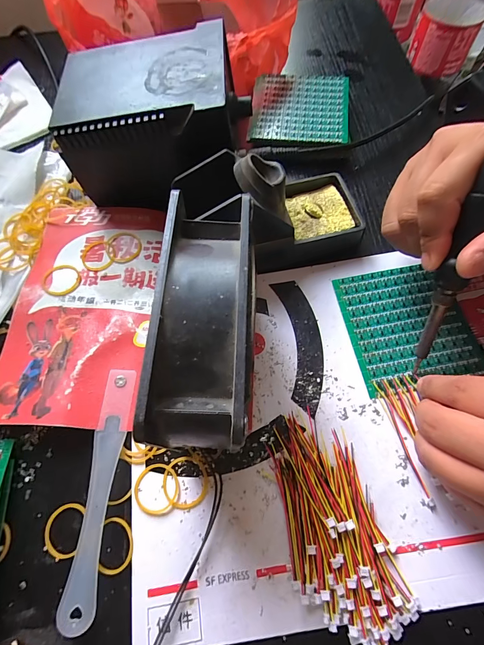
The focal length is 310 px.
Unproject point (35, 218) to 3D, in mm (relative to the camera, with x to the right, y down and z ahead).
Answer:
(-196, -99, 302)

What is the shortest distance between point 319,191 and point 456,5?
646 mm

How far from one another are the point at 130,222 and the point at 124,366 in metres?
0.138

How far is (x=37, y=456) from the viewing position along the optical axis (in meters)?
0.226

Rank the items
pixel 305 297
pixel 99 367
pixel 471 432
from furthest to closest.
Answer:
1. pixel 305 297
2. pixel 99 367
3. pixel 471 432

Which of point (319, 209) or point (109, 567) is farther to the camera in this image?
point (319, 209)

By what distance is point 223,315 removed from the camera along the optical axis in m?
0.130

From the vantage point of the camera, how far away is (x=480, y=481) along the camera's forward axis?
15.4 cm

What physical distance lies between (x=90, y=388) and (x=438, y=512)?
251mm

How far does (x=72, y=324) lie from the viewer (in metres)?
0.257

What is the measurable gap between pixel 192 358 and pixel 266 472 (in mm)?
128

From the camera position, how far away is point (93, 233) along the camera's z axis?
0.290 metres

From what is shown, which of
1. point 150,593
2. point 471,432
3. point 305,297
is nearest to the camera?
point 471,432

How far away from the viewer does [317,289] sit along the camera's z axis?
0.874 ft

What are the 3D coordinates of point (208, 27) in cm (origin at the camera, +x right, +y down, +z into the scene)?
(-2.7, -24.3, 26.2)

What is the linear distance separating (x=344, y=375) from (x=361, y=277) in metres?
0.087

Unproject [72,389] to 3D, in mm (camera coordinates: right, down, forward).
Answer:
(-122, 48, 228)

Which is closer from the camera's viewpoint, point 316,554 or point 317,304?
point 316,554

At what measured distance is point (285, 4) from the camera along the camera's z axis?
559 mm

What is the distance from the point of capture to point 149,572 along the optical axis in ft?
0.630

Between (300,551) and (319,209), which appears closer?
(300,551)

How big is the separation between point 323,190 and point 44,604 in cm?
36.6

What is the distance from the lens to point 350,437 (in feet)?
0.716
